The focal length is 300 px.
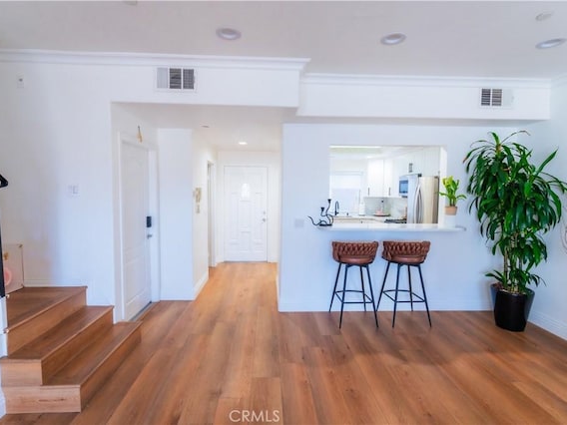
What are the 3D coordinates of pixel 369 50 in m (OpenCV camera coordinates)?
(0.73, -1.37, 2.54)

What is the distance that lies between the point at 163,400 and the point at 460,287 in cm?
352

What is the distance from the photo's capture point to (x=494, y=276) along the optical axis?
3428mm

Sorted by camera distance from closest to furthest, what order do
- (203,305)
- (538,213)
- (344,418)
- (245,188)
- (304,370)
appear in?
(344,418), (304,370), (538,213), (203,305), (245,188)

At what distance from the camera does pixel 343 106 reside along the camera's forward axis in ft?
10.4

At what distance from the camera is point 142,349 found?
272cm

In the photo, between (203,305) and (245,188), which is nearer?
(203,305)

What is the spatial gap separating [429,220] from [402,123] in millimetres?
2133

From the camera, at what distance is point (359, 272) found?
3.70m

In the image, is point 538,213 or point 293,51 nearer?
point 293,51

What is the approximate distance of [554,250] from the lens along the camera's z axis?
127 inches

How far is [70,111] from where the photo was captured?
106 inches

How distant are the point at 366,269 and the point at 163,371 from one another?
242 centimetres

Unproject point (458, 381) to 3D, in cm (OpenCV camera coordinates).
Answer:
(135, 131, 233)

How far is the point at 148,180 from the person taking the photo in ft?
12.2

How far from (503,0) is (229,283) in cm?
444

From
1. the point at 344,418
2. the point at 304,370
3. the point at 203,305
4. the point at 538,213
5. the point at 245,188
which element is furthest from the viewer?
the point at 245,188

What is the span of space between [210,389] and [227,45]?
2701 mm

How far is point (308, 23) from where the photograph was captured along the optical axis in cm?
213

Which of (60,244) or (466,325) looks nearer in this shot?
(60,244)

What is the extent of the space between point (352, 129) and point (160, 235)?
279 centimetres

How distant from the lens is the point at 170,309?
12.0 feet

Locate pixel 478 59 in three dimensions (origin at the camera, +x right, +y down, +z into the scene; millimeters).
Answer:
(1758, -1382, 2724)
